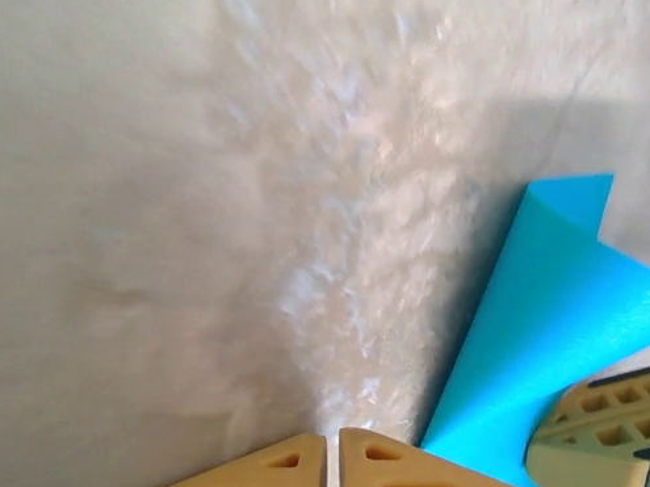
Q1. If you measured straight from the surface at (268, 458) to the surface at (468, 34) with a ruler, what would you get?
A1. Just about 8.1cm.

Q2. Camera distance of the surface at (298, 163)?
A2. That's 7.4cm.

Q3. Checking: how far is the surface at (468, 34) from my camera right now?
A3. That's 9.4cm.

